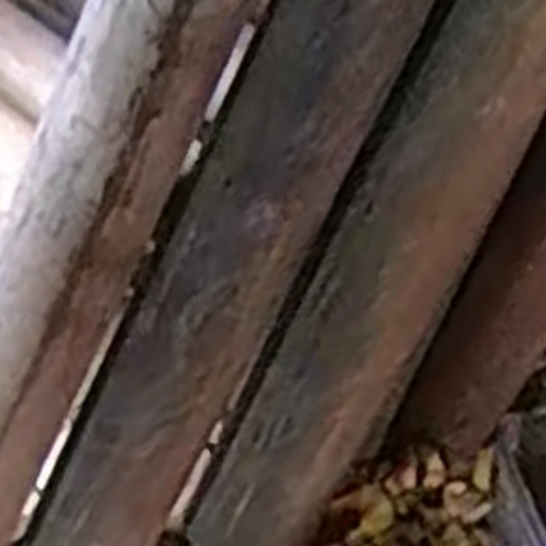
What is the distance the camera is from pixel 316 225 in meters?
0.648

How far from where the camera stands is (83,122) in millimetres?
593

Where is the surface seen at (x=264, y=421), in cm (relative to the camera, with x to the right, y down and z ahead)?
(-0.5, 8.1, 72.0)

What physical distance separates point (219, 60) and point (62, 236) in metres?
0.112

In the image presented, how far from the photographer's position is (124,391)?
677 mm

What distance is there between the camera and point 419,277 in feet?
2.186

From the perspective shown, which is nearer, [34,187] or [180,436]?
[34,187]

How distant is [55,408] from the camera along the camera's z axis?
67.1 cm

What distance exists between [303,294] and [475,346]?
158 mm

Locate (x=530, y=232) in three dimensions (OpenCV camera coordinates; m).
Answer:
(0.149, -0.024, 0.767)

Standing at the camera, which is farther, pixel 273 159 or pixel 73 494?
pixel 73 494

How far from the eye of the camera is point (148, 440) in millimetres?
689

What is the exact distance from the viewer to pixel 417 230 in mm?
660

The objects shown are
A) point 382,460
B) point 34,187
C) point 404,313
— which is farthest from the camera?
point 382,460

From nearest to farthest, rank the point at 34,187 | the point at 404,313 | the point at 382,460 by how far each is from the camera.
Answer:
the point at 34,187
the point at 404,313
the point at 382,460

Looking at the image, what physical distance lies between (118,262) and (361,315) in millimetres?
133

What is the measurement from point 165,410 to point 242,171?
137 millimetres

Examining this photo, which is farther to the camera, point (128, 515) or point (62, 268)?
point (128, 515)

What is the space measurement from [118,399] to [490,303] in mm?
243

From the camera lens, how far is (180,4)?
568mm

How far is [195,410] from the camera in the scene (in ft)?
2.239

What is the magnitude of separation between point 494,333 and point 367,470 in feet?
0.387

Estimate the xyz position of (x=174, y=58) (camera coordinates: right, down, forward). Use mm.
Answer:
(-44, -97, 578)
